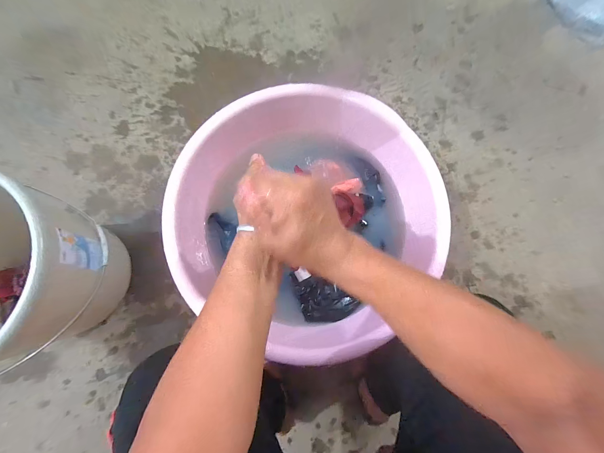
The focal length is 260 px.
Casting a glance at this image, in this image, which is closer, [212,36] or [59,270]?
[59,270]

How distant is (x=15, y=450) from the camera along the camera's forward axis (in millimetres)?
580

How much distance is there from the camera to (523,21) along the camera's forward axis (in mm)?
892

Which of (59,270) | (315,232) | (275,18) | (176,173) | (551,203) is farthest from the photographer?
(275,18)

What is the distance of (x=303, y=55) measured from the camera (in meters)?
0.827

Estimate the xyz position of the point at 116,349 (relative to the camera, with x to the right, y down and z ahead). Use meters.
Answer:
(-0.470, 0.312, 0.658)

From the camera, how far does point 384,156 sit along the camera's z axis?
62.5 centimetres

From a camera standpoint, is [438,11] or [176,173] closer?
[176,173]

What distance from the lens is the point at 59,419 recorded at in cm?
62.0

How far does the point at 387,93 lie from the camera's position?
828mm

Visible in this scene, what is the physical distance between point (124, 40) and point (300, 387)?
45.89 inches

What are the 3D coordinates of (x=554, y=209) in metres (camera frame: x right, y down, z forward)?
(0.753, -0.050, 0.774)

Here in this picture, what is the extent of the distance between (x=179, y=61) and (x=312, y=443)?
1.142m

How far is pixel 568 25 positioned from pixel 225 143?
1.211 meters

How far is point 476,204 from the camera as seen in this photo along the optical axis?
0.759 meters

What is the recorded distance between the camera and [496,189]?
0.808m

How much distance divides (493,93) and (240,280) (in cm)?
105.5

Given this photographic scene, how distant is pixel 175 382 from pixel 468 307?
25.7 centimetres

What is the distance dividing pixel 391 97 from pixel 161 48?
0.747m

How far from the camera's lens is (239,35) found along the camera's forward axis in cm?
86.0

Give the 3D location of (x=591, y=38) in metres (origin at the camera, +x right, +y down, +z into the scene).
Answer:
(0.975, -0.635, 0.874)

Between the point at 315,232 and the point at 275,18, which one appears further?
the point at 275,18

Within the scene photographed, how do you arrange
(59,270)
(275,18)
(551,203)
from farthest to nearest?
(275,18)
(551,203)
(59,270)
